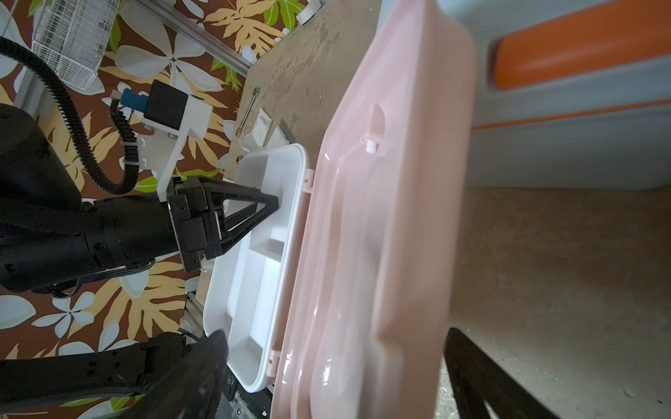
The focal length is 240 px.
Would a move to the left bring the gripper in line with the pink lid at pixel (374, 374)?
no

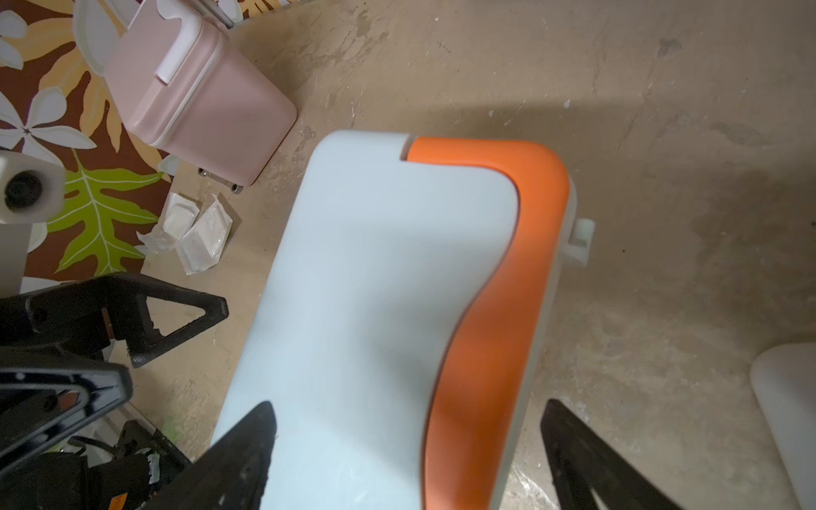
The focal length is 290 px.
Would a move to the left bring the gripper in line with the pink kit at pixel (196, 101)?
yes

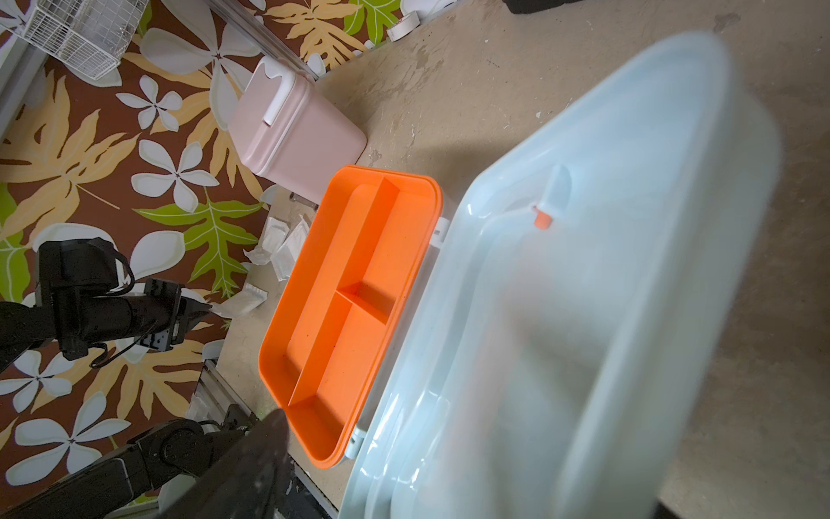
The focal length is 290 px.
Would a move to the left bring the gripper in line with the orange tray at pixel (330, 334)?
yes

